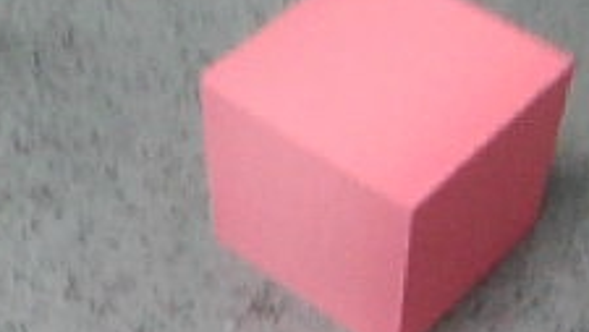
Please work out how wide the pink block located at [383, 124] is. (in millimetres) About 85 mm.
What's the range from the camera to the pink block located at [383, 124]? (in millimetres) Maybe 275 mm.
